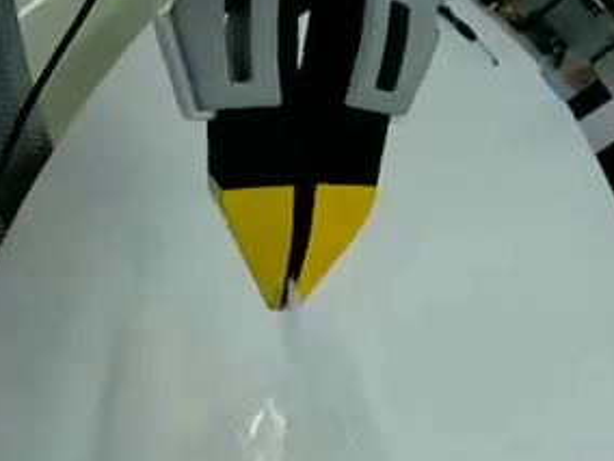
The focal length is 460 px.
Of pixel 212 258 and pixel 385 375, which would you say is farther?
pixel 385 375

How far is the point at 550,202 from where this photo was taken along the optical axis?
2.218 ft

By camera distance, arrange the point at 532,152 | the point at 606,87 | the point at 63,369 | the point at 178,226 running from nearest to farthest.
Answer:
the point at 63,369 → the point at 178,226 → the point at 532,152 → the point at 606,87

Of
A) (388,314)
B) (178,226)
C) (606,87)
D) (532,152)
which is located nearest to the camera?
(178,226)

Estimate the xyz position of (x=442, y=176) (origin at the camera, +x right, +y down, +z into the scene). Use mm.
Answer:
(142, -61, 471)

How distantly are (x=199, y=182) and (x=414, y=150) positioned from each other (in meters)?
0.261

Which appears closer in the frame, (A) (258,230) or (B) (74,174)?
(A) (258,230)

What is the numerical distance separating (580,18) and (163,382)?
21.161 feet

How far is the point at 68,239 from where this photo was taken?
0.209m

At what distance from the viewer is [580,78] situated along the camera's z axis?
4909mm

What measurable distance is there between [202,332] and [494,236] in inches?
14.18

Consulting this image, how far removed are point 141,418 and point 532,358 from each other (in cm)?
37.3

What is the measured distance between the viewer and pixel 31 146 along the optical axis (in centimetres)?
22.0

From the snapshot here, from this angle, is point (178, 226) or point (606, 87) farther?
point (606, 87)

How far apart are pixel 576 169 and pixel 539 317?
0.683 metres

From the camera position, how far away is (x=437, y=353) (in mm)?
320

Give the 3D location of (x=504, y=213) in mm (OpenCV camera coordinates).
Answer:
(242, -30, 528)

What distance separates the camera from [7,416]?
14.9 centimetres

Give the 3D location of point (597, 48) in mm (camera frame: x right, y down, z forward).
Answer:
(3666, -2572, 4733)

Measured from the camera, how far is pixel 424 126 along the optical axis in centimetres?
51.2

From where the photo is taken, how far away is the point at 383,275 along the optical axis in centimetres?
32.9

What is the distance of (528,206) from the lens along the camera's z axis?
594 millimetres

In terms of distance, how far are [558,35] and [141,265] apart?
6.386m
